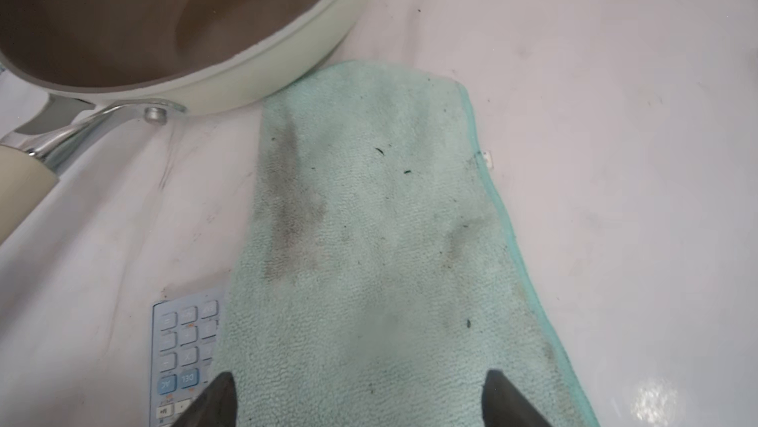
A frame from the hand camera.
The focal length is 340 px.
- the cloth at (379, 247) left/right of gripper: right
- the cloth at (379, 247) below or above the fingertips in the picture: above
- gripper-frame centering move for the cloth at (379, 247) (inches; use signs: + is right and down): [0.4, 1.2]
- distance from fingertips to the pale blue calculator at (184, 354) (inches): 5.5
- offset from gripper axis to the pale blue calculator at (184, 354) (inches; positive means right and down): [-3.9, 2.7]
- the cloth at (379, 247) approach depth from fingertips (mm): 112
